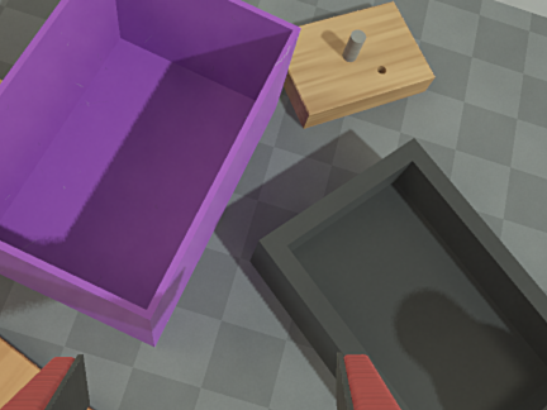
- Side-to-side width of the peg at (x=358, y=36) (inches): 0.3
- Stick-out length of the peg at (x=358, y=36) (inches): 0.6
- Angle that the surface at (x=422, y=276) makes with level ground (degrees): 0
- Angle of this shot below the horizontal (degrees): 67
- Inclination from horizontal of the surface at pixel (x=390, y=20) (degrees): 0
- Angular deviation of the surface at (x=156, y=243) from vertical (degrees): 90
